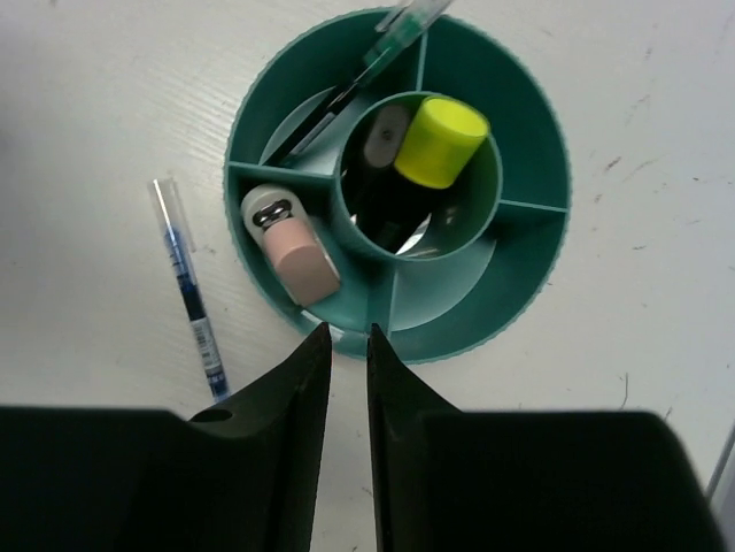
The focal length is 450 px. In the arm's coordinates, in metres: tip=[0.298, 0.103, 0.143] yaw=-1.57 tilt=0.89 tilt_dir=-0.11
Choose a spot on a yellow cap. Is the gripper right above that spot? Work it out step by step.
Yellow cap: pixel (448, 131)
Spot straight below the gripper: (331, 310)
Gap right in the picture ≈ 0.034 m
Gap up in the picture ≈ 0.069 m
Picture right, in the arm's axes = (cos(yaw), sin(yaw)) = (cos(-1.57), sin(-1.57)) = (0.001, -1.000)
Picture up, in the arm's axes = (-sin(yaw), cos(yaw)) = (1.000, 0.001)
Move = gap right · picture right + gap up · picture up = 0.034 · (0.001, -1.000) + 0.069 · (1.000, 0.001) = (0.069, -0.034) m
Goal = tip + move = (0.298, 0.103) + (0.069, -0.034) = (0.367, 0.069) m
Distance to move = √(0.069² + (-0.034)²) = 0.077 m
Lined up (within 0.02 m)? 0.077 ≥ 0.02, so no
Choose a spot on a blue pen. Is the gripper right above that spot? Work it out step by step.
Blue pen: pixel (167, 204)
Spot straight below the gripper: (331, 310)
Gap right in the picture ≈ -0.096 m
Gap up in the picture ≈ 0.060 m
Picture right, in the arm's axes = (cos(yaw), sin(yaw)) = (cos(-1.57), sin(-1.57)) = (0.001, -1.000)
Picture up, in the arm's axes = (-sin(yaw), cos(yaw)) = (1.000, 0.001)
Move = gap right · picture right + gap up · picture up = -0.096 · (0.001, -1.000) + 0.060 · (1.000, 0.001) = (0.060, 0.096) m
Goal = tip + move = (0.298, 0.103) + (0.060, 0.096) = (0.358, 0.199) m
Distance to move = √(0.060² + 0.096²) = 0.113 m
Lined up (within 0.02 m)? 0.113 ≥ 0.02, so no
